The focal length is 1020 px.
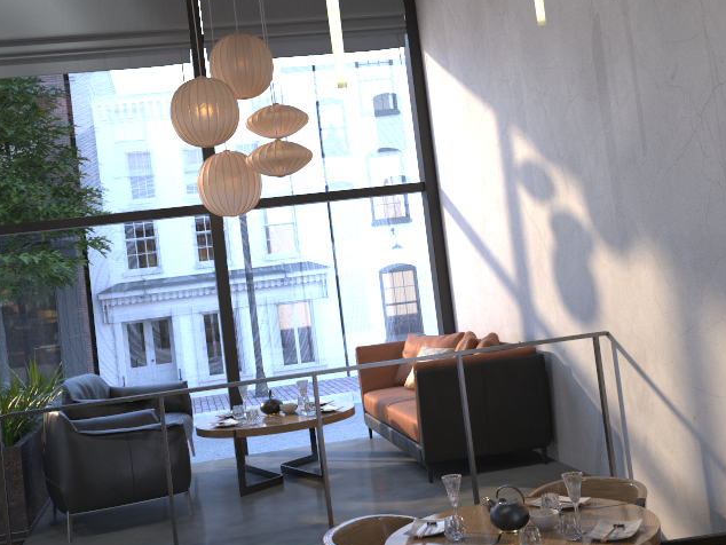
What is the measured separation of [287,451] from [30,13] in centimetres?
403

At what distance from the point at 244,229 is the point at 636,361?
414 cm

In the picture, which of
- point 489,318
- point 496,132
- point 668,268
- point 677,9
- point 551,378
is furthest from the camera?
point 489,318

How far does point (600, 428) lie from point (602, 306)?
74 cm

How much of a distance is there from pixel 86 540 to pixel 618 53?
3.95 m

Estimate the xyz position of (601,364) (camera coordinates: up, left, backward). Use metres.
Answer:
(-0.49, -1.27, -5.44)

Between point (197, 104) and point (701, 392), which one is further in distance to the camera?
point (197, 104)

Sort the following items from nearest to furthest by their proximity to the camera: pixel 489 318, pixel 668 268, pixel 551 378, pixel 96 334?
pixel 668 268
pixel 551 378
pixel 489 318
pixel 96 334

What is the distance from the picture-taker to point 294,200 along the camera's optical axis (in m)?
8.37

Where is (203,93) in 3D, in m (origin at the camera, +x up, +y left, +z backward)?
(1.19, 1.06, -6.68)

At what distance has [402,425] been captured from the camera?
22.0 ft

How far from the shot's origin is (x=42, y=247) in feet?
26.8

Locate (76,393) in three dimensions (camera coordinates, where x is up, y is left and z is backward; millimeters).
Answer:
(-860, 2050, -7363)

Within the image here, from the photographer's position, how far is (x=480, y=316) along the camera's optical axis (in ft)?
25.5

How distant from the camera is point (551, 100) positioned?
229 inches

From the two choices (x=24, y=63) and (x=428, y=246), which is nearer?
(x=24, y=63)

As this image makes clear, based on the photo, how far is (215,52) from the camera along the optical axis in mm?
7151

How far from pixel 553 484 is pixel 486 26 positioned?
3268 millimetres

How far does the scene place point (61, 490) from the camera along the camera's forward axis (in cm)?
591

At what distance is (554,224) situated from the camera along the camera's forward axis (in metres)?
6.01

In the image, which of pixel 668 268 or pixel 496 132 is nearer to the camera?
pixel 668 268

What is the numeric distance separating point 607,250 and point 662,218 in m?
0.67

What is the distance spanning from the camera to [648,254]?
4856mm
